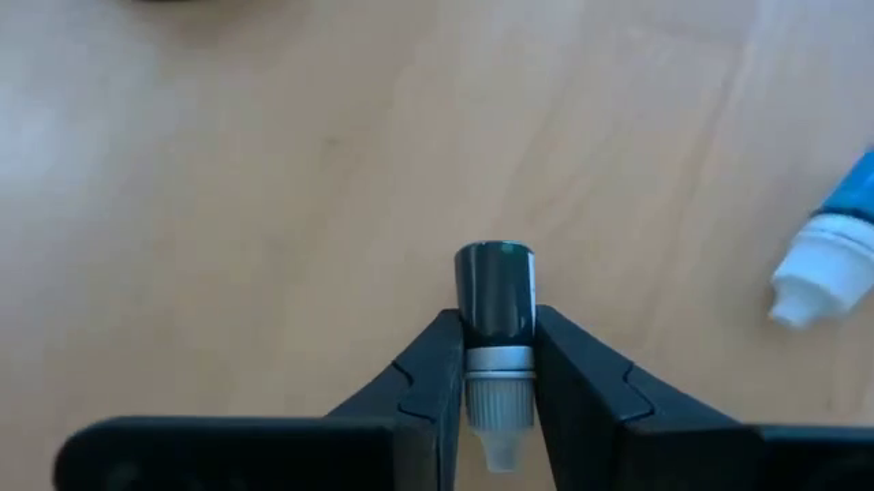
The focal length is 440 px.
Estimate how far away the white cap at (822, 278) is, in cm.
9.8
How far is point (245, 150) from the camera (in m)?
0.144
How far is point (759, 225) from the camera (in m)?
0.112
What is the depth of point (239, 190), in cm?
14.0
